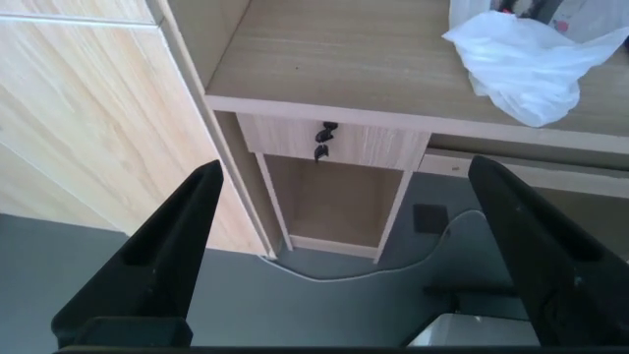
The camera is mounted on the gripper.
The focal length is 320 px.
The distance from the camera to the keyed drawer seen at <324, 143> is 19.5 inches.
The photo places the point at <314, 65> at a depth of 18.0 inches.
The point at <20, 54> lies at roughly 15.6 inches from the camera.
